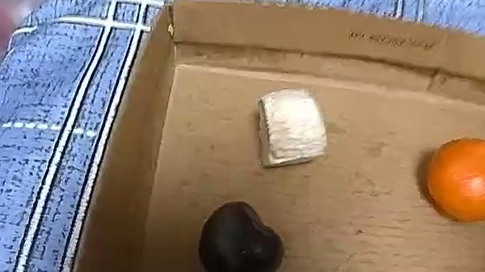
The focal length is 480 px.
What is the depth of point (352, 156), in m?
0.191
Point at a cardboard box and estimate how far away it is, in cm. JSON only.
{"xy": [368, 40], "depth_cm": 19.8}
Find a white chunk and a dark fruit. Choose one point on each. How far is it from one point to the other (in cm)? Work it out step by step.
White chunk: pixel (293, 138), depth: about 16.7 cm
Dark fruit: pixel (241, 246), depth: about 14.5 cm
Offset in the image plane: about 4.1 cm
Depth offset = 16.7 - 14.5 = 2.2 cm
Distance = sqrt(offset in the image plane^2 + depth offset^2) = sqrt(4.1^2 + 2.2^2) = 4.7 cm
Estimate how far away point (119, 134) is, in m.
0.151
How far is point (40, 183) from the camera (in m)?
0.172
